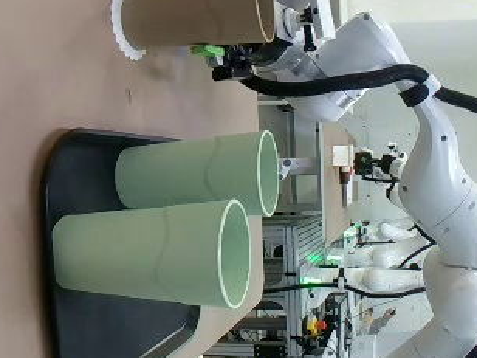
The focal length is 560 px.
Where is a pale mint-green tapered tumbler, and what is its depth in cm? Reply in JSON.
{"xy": [183, 251], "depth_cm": 40.7}
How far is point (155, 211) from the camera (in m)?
0.437
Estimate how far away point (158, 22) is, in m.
0.569
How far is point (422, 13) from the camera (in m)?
3.981
